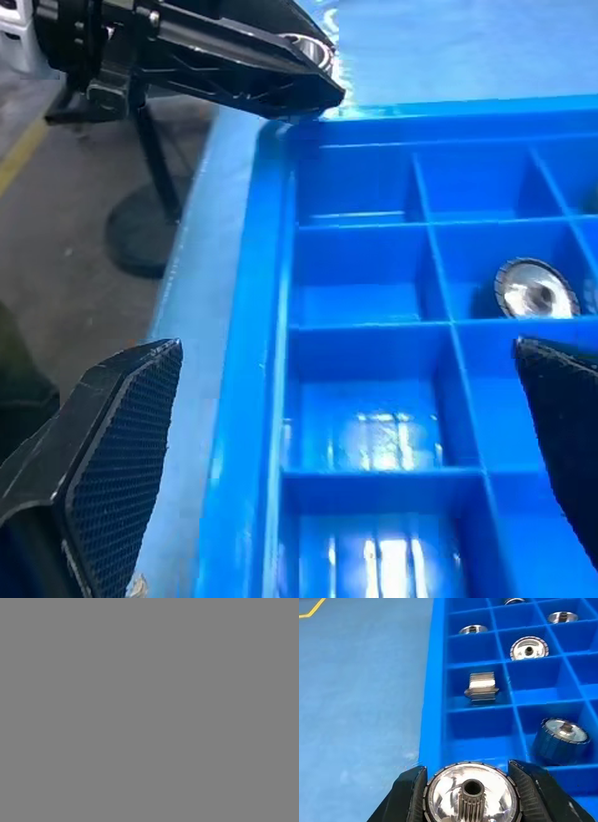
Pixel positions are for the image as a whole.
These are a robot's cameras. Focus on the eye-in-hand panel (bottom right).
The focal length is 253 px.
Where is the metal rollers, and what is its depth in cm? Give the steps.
Location: (472, 813)
Edges: (425, 815), (521, 815)
Span in the image = 521 - 425 = 96 px
Actual span: about 3.3 cm
Distance from the camera = focal length * actual span / span in the image = 253 * 3.3 / 96 = 8.7 cm
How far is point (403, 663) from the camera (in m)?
0.348
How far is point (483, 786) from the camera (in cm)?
8.5
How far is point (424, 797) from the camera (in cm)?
9.2
